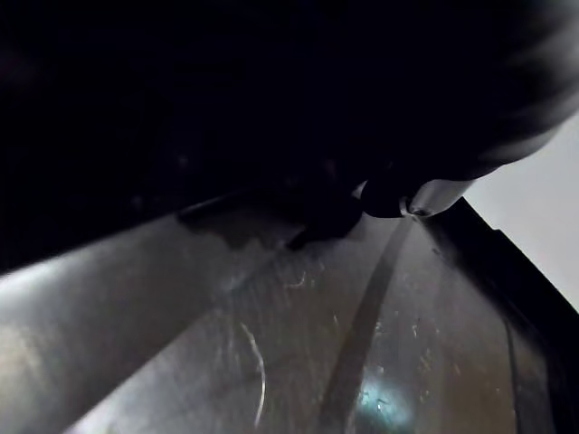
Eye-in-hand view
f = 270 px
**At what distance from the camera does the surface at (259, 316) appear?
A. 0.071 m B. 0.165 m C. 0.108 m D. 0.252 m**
A

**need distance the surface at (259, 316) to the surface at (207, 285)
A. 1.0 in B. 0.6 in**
B

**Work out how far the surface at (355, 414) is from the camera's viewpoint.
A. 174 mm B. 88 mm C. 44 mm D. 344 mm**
B

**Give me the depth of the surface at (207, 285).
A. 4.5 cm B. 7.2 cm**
B

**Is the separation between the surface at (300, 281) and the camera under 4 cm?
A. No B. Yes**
A

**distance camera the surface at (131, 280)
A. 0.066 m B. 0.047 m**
A

